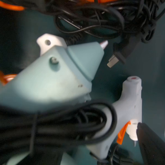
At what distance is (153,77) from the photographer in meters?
0.145

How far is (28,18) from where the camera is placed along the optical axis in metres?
0.106

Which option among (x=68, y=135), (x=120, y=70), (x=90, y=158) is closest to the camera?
(x=68, y=135)

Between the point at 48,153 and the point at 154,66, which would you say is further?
the point at 154,66

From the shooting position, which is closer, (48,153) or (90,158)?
(48,153)

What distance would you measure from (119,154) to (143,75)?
144mm

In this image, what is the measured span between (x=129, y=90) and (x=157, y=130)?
0.497 ft

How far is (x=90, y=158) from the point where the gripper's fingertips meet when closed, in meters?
0.109

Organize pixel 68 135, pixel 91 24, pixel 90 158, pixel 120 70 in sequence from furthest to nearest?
pixel 90 158 → pixel 120 70 → pixel 91 24 → pixel 68 135

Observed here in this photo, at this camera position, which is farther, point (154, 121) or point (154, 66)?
point (154, 121)

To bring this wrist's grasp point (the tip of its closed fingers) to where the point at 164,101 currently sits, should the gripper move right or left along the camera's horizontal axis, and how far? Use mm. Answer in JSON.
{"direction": "right", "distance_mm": 148}

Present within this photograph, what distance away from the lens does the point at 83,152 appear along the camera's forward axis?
16.5 centimetres

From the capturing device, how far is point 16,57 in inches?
4.50

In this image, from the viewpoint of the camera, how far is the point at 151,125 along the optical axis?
0.572ft

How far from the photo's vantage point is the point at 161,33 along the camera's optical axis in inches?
4.93

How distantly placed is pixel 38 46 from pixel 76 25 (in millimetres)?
48

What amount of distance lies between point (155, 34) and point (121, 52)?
95 mm

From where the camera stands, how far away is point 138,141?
0.078m

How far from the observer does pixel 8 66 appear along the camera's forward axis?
11.6 cm

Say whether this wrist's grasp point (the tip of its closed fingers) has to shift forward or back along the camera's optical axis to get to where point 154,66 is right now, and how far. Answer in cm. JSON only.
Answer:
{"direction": "forward", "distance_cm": 4.3}

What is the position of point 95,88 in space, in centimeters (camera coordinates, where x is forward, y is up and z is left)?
(13.6, -0.9, -2.0)

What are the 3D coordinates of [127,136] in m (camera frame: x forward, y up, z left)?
(0.172, -0.099, -0.089)

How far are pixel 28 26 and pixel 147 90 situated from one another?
192 millimetres

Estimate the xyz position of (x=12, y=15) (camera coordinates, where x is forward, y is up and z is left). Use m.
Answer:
(0.104, 0.062, 0.068)

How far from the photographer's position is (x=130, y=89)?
0.375ft

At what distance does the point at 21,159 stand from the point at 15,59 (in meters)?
0.089

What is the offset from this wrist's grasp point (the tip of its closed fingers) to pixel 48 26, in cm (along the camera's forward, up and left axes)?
(1.3, 10.5, 5.5)
